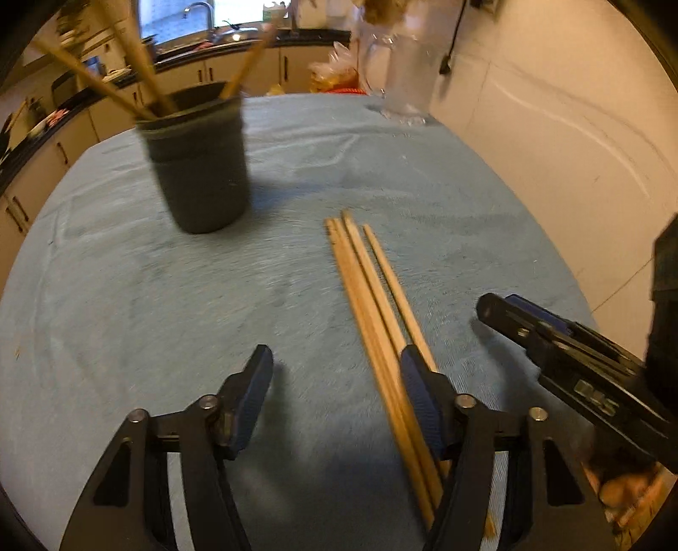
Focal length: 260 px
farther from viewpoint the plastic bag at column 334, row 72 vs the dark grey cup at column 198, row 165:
plastic bag
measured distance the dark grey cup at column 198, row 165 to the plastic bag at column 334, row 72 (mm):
1086
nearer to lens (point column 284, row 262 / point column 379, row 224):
point column 284, row 262
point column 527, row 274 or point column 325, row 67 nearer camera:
point column 527, row 274
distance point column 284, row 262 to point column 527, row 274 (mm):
214
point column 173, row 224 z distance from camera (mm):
188
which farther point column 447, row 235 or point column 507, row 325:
point column 447, row 235
